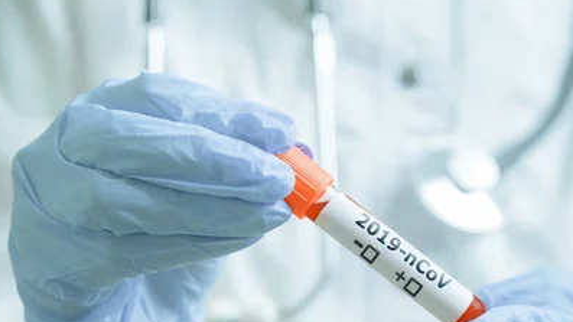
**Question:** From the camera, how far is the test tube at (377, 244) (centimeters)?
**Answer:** The test tube at (377, 244) sits about 50.3 centimeters away.

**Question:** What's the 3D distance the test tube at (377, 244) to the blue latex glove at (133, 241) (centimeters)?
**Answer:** roughly 9.0 centimeters

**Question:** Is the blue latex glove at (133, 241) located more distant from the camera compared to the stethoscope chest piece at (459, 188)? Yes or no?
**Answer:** No.

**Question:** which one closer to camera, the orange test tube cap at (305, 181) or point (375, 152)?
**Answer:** Looks like the orange test tube cap at (305, 181).

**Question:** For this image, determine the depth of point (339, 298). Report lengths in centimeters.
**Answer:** Approximately 65.2 centimeters.

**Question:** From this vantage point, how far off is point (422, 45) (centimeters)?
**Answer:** Maybe 64.3 centimeters.

